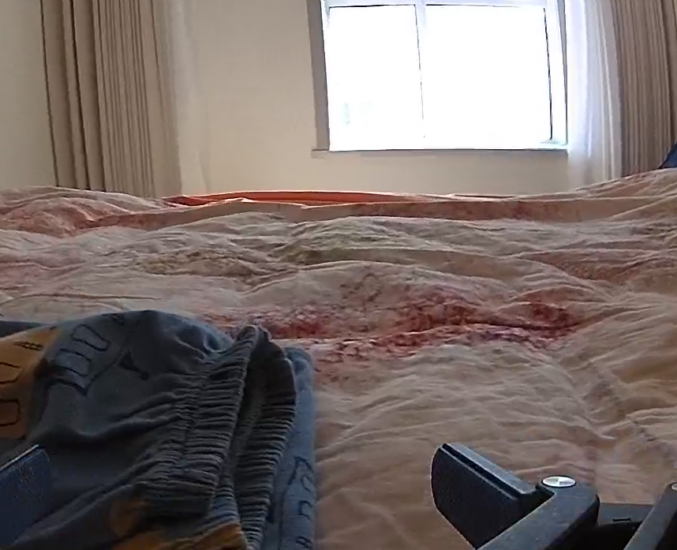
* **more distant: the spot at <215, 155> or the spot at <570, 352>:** spot at <215, 155>
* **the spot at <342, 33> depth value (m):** 3.26
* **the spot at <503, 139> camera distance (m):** 3.41
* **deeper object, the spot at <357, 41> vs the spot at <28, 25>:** spot at <357, 41>
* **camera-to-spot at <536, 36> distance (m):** 3.32
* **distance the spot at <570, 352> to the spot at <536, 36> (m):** 3.54
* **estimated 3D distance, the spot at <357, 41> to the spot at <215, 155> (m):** 1.16
